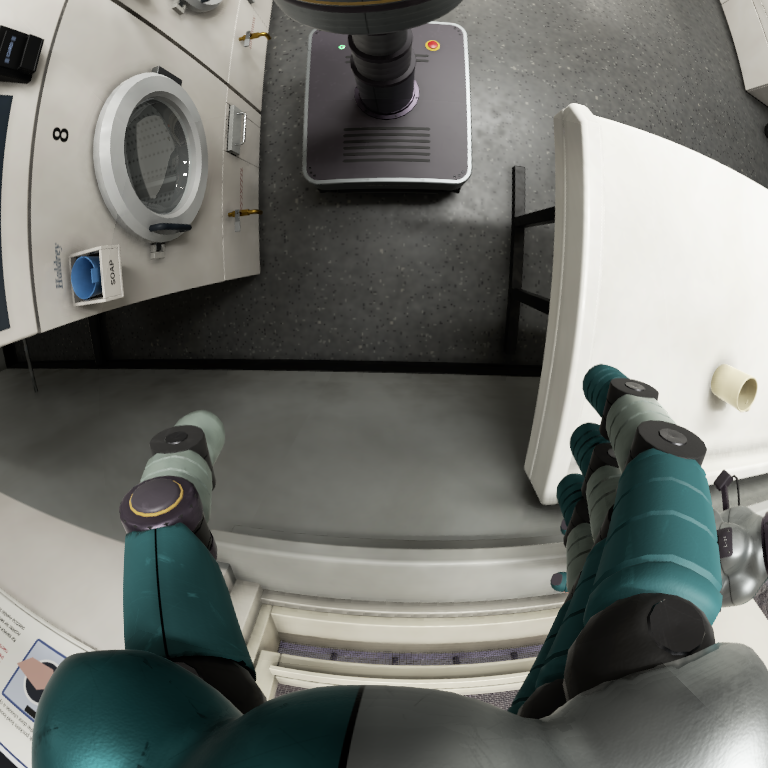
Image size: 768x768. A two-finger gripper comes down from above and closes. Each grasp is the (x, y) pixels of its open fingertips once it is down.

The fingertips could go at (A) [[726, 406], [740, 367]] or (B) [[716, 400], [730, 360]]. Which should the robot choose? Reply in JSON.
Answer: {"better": "A", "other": "misses"}

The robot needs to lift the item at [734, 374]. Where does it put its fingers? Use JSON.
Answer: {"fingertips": [[725, 405], [739, 367]]}

